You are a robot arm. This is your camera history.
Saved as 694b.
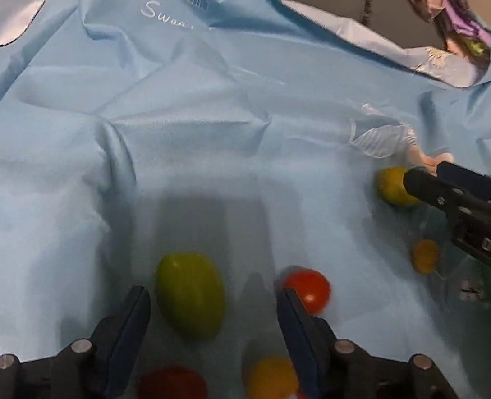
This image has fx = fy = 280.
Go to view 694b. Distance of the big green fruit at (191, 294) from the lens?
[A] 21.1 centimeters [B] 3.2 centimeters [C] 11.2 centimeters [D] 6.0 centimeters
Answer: C
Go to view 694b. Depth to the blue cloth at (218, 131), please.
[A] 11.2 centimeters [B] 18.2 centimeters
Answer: B
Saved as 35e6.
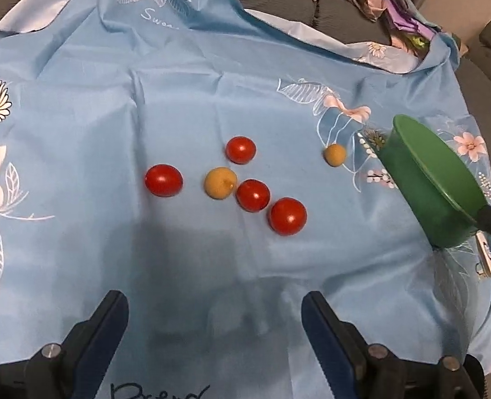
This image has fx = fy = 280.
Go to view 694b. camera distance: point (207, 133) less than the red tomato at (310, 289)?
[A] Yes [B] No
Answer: B
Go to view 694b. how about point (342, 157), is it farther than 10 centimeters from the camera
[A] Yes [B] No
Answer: A
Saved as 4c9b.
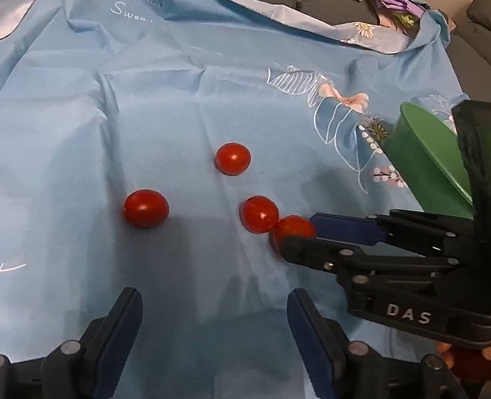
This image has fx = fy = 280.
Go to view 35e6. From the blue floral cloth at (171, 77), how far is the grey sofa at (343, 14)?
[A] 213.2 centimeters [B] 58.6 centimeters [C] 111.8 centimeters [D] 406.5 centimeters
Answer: B
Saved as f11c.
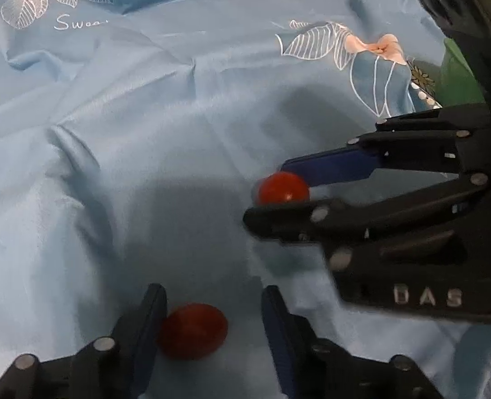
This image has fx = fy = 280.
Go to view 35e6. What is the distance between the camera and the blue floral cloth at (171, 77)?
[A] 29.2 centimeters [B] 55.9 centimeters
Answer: A
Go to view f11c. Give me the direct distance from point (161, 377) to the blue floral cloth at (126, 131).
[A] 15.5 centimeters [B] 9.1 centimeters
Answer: A
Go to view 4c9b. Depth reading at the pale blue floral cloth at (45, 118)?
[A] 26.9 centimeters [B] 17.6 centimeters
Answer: B
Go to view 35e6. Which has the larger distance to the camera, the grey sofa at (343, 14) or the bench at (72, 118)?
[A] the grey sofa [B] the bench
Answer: A
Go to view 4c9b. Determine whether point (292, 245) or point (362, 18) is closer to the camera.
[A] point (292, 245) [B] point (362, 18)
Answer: A
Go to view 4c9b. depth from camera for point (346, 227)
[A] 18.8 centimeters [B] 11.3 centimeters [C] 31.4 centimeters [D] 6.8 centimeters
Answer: A
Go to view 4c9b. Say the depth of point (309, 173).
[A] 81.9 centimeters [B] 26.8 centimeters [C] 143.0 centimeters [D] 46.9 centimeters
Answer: B
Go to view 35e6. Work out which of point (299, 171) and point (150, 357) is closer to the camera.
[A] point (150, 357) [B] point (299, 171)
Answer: A
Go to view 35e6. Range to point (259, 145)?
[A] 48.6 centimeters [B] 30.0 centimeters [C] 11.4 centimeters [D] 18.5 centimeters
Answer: B
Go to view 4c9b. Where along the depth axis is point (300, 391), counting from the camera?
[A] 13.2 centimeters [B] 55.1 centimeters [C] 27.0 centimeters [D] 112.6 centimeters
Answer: A
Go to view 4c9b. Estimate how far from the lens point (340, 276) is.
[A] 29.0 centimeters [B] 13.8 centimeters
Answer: B
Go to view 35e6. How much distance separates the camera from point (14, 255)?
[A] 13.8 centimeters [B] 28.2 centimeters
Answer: A
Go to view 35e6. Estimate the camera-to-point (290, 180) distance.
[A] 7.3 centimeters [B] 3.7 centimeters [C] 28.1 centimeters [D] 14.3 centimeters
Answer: C
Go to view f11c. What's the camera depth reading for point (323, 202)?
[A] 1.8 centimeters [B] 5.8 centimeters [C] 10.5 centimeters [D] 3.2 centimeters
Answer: C
